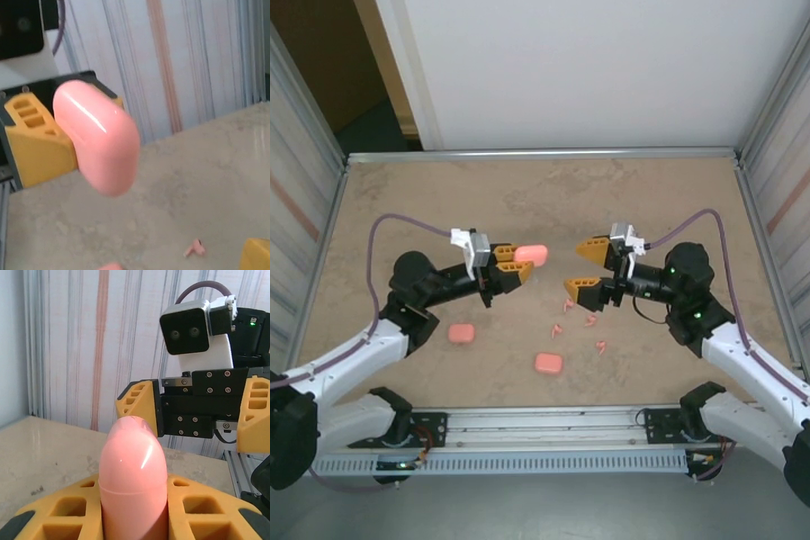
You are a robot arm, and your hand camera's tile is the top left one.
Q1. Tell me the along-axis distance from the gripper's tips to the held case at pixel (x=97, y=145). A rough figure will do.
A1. 4 centimeters along the approach axis.

